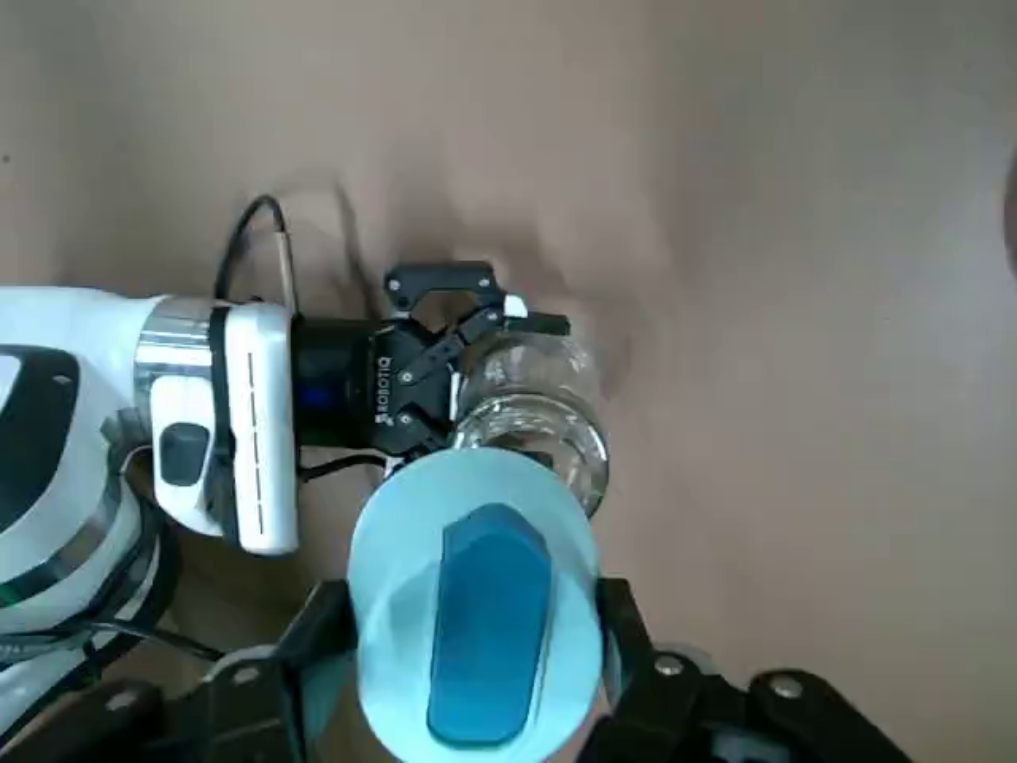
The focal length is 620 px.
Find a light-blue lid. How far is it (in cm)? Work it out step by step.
Position in the image: (472, 620)
Opposite edges: (436, 621), (545, 631)
Apparent size = √((545 - 436)² + (631 - 621)²) = 109 px
True size ≈ 2.1 cm
Depth = focal length · true size / apparent size = 620 · 2.1 / 109 = 11.9 cm
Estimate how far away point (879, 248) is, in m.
0.36
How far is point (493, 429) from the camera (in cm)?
25.0
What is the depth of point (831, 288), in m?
0.37
